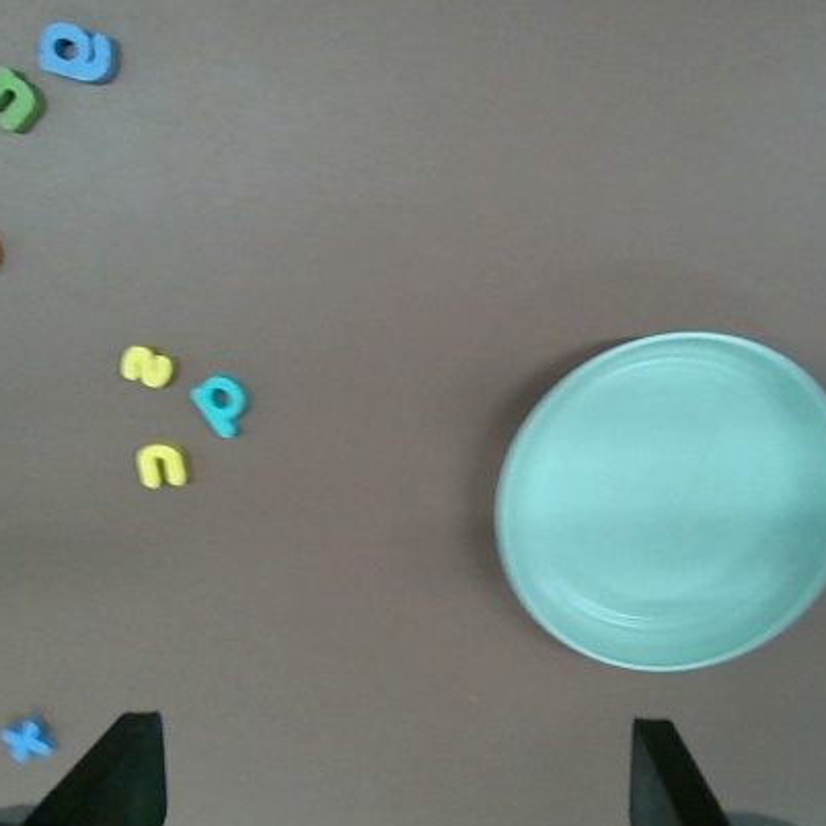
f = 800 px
Question: how to center the jaws on the blue plate near (679, 485)? left or right, up or down, how much
Answer in a sentence.
Answer: You point straight at the blue plate near (679, 485) after moving 5.5 in to the right and 0.1 in up.

Question: how far do I still have to push forward to be even with the blue plate near (679, 485)
Answer in a sentence.
Answer: The blue plate near (679, 485) lies ahead of the gripper tips, along the gripper axis, by 11.5 in.

